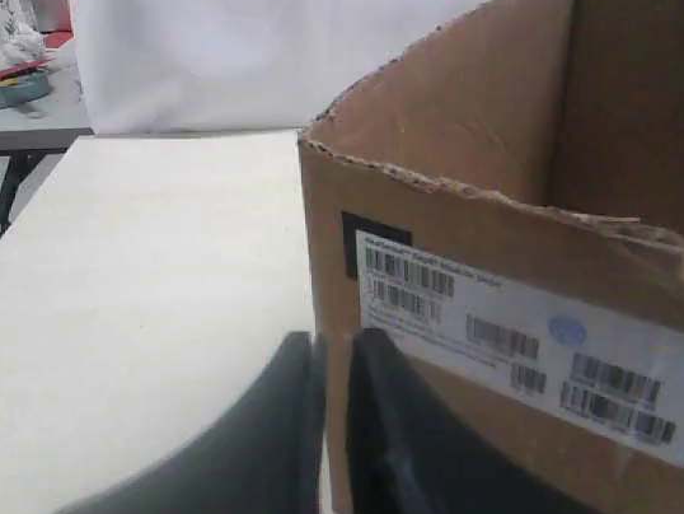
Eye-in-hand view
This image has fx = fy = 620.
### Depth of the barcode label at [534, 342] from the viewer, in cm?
I'd say 17.7 cm.

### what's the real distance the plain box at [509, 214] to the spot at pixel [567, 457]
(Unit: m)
Looks like 0.083 m.

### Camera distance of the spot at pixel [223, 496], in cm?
Looks like 6.1 cm.

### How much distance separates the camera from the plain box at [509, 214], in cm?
It's 15.9 cm away.

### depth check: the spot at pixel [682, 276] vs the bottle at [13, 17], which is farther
The bottle at [13, 17], by depth.

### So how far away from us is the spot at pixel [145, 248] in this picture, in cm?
Around 50.9 cm.

